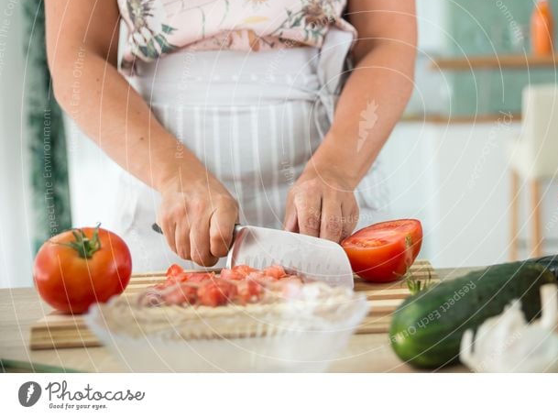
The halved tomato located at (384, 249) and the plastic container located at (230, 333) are 17 centimeters apart.
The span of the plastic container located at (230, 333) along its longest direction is 21 centimeters.
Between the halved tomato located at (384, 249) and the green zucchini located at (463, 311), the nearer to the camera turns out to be the green zucchini.
